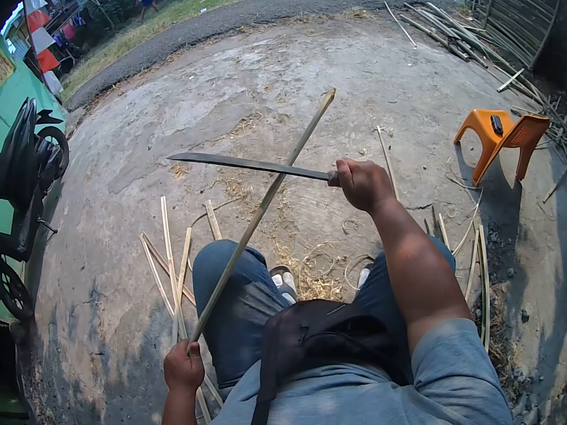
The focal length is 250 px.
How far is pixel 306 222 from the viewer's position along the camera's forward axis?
35.07 inches

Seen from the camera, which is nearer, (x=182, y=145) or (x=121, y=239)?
(x=121, y=239)

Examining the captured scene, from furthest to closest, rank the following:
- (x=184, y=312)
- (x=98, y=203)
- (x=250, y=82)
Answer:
1. (x=250, y=82)
2. (x=98, y=203)
3. (x=184, y=312)

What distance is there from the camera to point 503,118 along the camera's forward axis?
695mm

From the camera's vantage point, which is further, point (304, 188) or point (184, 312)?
point (304, 188)

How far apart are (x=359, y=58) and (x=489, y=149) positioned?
102.5cm

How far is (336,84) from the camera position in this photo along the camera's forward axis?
1.21 meters

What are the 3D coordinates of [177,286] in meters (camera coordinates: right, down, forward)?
(-0.399, 0.272, 0.823)

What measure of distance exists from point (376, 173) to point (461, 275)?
2.097 ft

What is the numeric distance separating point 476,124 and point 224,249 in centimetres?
108.1

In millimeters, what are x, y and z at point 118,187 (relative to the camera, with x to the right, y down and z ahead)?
(-893, -144, 1096)

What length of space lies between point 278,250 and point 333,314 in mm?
509

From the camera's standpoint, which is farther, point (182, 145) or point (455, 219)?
point (182, 145)

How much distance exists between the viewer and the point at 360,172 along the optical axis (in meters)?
0.41

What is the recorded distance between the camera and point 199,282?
1.532 ft

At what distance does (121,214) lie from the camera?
1011mm

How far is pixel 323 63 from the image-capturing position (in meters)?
1.34

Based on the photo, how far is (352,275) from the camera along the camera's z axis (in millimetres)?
796

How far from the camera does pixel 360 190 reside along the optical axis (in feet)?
1.33

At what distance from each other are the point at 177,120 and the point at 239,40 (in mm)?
1071

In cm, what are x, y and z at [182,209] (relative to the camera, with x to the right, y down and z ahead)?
(-43.4, -1.5, 98.3)

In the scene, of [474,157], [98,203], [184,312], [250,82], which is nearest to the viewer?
[184,312]

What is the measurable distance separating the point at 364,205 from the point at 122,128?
1691mm
